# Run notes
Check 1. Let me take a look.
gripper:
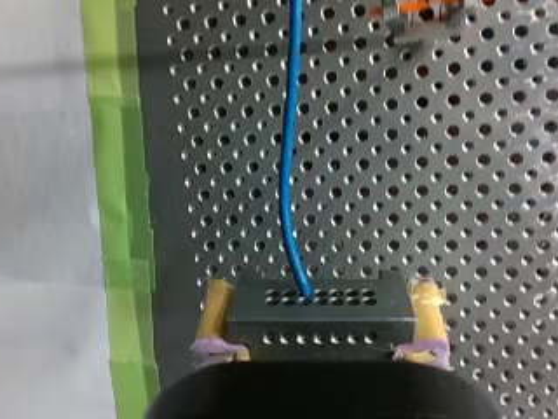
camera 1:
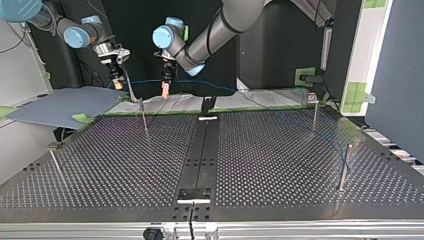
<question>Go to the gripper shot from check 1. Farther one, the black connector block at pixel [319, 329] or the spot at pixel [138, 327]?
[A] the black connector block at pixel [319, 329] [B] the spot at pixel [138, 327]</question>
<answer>B</answer>
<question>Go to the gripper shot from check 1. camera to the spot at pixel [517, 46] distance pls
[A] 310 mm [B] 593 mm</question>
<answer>A</answer>
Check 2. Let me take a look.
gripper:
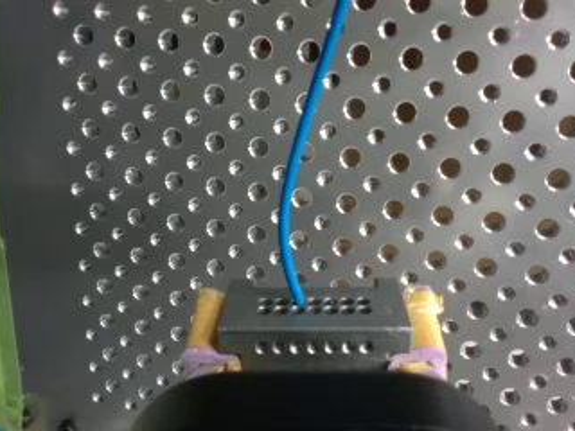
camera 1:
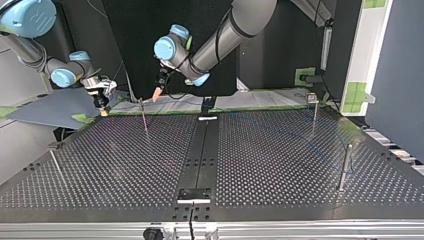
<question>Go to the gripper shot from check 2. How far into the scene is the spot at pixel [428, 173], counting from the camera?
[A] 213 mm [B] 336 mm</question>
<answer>A</answer>
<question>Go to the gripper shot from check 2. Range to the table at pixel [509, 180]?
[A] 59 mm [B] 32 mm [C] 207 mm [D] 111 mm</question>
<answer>C</answer>
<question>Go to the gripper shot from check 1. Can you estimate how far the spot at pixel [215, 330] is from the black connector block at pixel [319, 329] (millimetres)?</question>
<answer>21 mm</answer>
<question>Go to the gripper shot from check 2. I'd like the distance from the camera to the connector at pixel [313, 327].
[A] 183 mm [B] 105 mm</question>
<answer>B</answer>
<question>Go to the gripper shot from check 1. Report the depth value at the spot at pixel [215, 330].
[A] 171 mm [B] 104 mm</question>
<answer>B</answer>
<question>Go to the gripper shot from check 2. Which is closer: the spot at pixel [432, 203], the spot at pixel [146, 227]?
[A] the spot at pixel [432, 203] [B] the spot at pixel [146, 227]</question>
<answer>A</answer>
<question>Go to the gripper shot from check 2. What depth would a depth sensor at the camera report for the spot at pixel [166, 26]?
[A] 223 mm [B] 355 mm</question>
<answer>A</answer>
